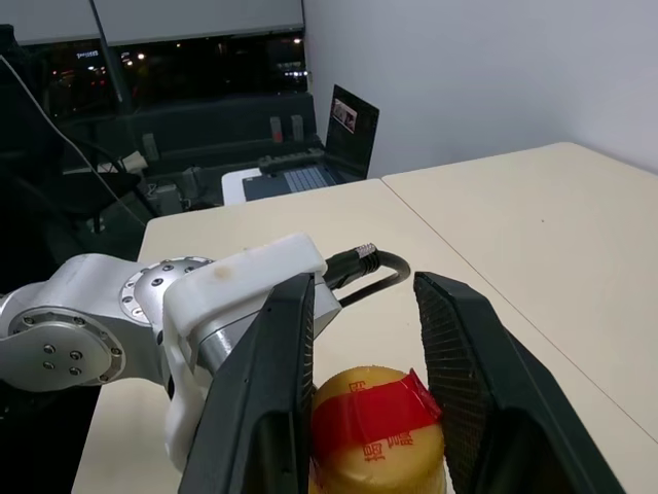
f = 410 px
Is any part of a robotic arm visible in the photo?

Yes, a silver and white arm.

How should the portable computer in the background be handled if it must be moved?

It should be closed gently and lifted from its base with care.

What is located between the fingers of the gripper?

A yellowish object with a red band

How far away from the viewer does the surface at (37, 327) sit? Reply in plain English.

Approximately 0.204 metres.

